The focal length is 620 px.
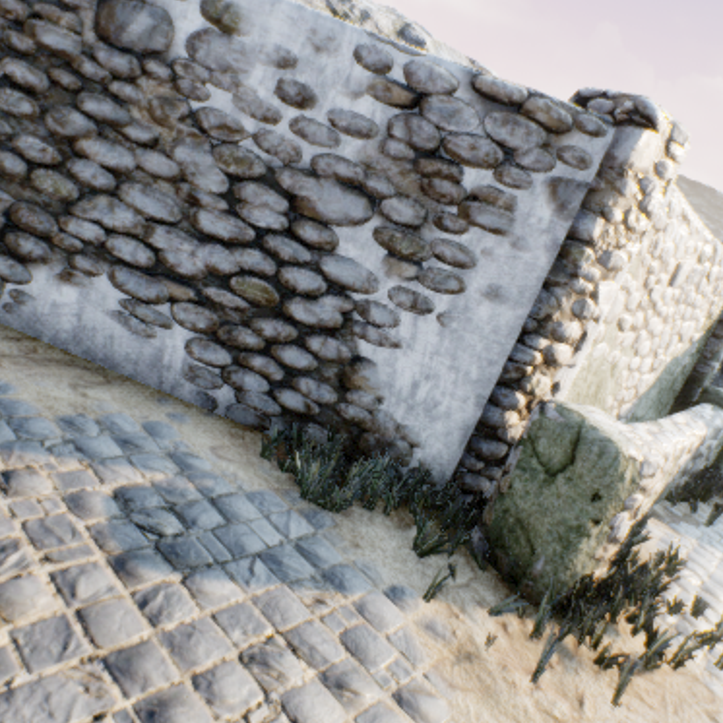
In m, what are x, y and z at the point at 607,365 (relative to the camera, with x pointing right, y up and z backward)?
(2.40, -0.02, -5.93)

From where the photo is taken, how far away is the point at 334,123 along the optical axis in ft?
13.6

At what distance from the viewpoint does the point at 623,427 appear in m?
4.15

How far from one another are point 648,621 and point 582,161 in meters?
3.03

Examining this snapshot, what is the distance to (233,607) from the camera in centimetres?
305

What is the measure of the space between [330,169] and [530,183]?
1367mm

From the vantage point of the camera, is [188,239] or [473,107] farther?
[188,239]

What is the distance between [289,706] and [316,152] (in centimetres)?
324

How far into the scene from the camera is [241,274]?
14.7 feet

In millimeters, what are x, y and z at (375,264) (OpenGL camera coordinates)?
(105, 699, -4349)

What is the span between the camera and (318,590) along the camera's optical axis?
3.39m

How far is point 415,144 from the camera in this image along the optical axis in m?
4.10

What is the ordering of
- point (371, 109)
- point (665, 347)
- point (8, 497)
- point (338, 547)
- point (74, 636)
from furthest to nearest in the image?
point (665, 347), point (371, 109), point (338, 547), point (8, 497), point (74, 636)

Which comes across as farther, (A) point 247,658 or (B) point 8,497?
(B) point 8,497

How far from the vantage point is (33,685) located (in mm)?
2351

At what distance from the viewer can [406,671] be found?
3.08 metres

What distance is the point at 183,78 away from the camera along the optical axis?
419 centimetres

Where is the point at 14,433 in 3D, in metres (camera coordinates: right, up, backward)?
(-1.94, -0.39, -3.64)

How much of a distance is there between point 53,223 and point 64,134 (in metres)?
0.64

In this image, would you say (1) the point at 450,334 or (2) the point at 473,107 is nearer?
(2) the point at 473,107

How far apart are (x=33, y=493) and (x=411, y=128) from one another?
309 centimetres

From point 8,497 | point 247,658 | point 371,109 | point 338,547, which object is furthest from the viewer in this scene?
point 371,109

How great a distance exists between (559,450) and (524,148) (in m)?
2.00
